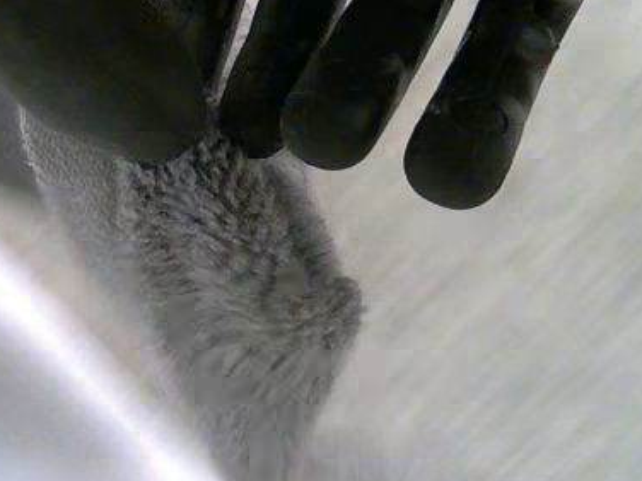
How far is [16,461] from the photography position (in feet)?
1.67

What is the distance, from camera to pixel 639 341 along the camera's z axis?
0.56 metres

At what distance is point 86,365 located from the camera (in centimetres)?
67.9

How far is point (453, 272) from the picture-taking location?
23.84 inches

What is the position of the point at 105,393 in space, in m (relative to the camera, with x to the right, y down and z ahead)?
(-0.218, 0.154, 0.665)

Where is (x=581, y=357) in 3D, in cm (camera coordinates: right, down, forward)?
(20.6, 9.3, 56.8)

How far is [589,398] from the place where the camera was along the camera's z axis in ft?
1.85

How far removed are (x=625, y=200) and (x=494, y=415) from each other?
0.672 feet

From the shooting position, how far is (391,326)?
619mm

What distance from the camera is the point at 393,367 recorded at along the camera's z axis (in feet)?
2.02

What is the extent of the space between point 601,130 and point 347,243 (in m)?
0.23

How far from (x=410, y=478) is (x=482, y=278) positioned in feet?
0.60

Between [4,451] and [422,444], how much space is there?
34.6cm

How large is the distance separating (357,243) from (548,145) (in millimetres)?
184

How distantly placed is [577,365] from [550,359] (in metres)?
0.02

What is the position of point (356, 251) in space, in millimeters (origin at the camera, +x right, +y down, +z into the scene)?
(31, 10, 636)

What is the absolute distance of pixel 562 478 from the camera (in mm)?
564

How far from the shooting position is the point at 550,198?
0.58m
